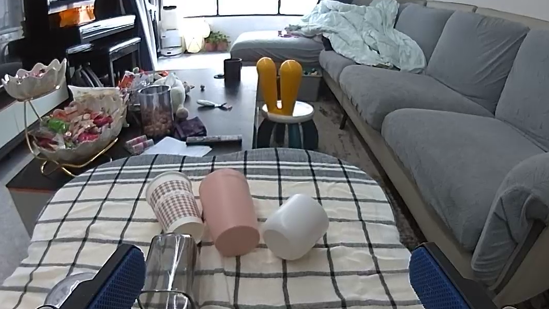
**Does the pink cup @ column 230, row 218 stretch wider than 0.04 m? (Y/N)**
Y

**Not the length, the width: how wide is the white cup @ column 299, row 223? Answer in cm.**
For the white cup @ column 299, row 223, the width is 8.3 cm.

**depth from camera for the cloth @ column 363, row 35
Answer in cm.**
The depth of the cloth @ column 363, row 35 is 214.5 cm.

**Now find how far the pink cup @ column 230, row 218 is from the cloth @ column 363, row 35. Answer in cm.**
The cloth @ column 363, row 35 and the pink cup @ column 230, row 218 sit about 211.1 cm from each other.

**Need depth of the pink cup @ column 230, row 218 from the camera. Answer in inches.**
Looking through the camera, the pink cup @ column 230, row 218 is about 15.0 in away.

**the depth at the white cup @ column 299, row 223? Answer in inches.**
The z-distance from the camera to the white cup @ column 299, row 223 is 14.8 in.

